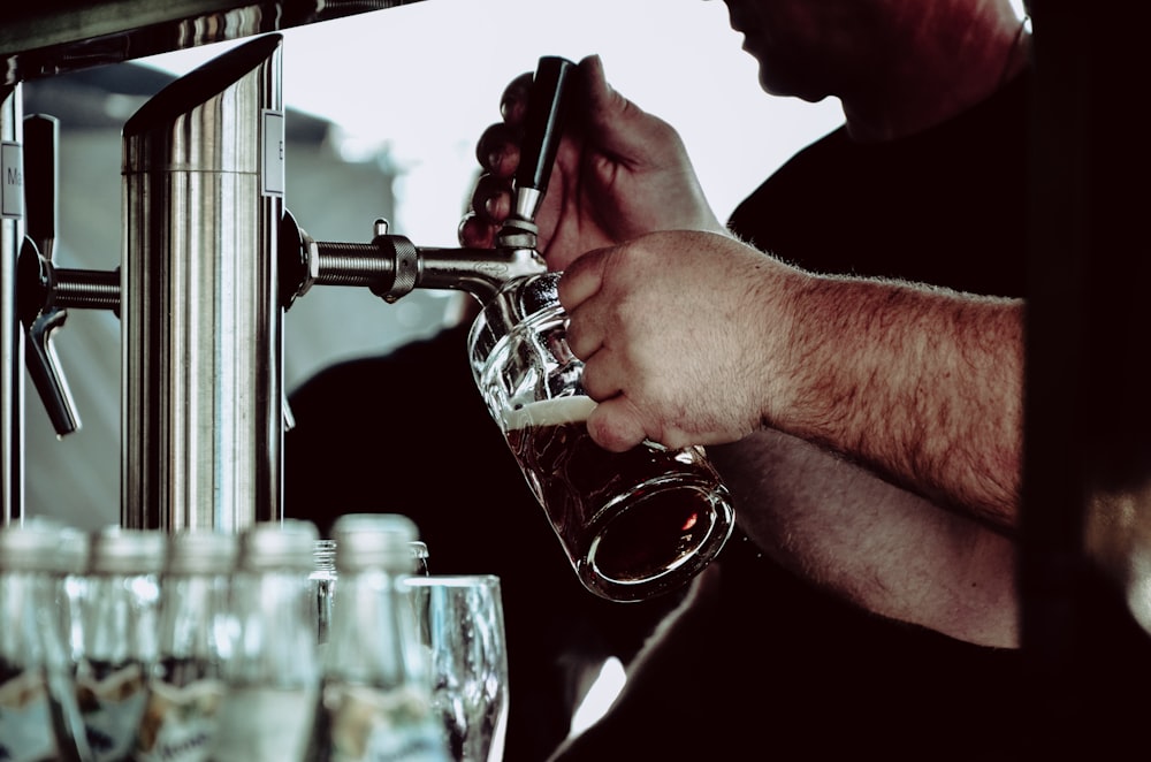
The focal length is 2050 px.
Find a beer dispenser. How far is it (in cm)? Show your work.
Position in the image: (245, 283)
Edges: (121, 518), (544, 58)
Span in pixels = √((544 − 121)² + (518 − 58)²) = 625 px
Actual span ≈ 40.2 cm
Distance from the camera = focal length × actual span ÷ span in pixels = 2050 × 40.2 ÷ 625 = 131.9 cm
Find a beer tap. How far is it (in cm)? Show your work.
Position in the image: (44, 273)
Edges: (35, 114), (58, 434)
Span in pixels = √((58 − 35)² + (434 − 114)²) = 321 px
Actual span ≈ 25.7 cm
Distance from the camera = focal length × actual span ÷ span in pixels = 2050 × 25.7 ÷ 321 = 164.1 cm
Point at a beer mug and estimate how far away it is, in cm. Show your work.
Position in the image: (581, 478)
Edges: (485, 307), (683, 584)
Span in pixels = √((683 − 485)² + (584 − 307)²) = 340 px
Actual span ≈ 24.0 cm
Distance from the camera = focal length × actual span ÷ span in pixels = 2050 × 24.0 ÷ 340 = 144.7 cm
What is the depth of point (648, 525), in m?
1.458
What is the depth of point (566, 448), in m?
1.424
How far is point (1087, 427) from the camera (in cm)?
94.6
